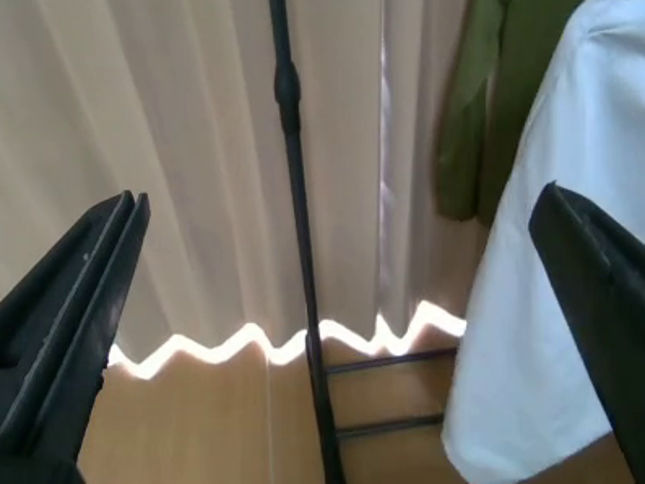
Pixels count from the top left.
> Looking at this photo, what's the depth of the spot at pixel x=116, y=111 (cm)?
I'd estimate 90.0 centimetres.
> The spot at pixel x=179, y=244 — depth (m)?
The spot at pixel x=179, y=244 sits about 1.113 metres away.
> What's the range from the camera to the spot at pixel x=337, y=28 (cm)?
Looks like 84.7 centimetres.
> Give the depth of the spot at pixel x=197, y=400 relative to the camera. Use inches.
Close to 53.1 inches.
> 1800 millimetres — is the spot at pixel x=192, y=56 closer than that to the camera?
Yes.
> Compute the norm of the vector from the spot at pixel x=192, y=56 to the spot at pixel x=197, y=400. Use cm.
Just about 85.9 centimetres.
